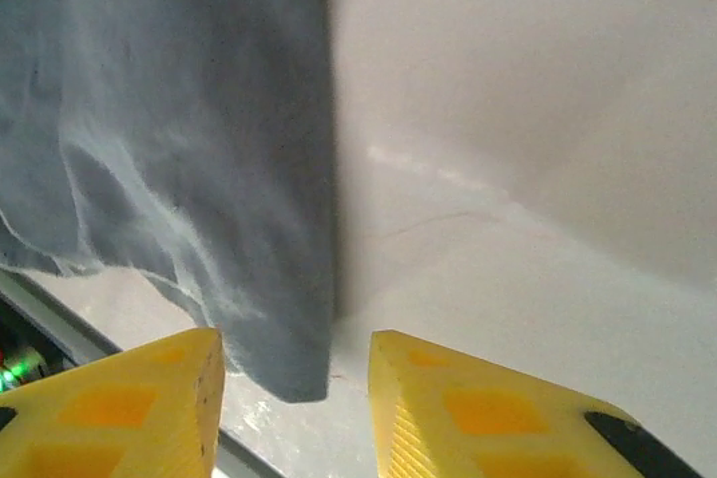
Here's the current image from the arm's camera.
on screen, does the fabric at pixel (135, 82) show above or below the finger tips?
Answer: Above.
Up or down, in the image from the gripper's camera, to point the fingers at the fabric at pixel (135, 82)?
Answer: Up.
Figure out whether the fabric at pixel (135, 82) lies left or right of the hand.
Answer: Left.
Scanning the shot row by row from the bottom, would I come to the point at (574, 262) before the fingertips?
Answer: No.
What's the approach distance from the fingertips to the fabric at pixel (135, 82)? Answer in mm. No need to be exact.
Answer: About 56 mm.
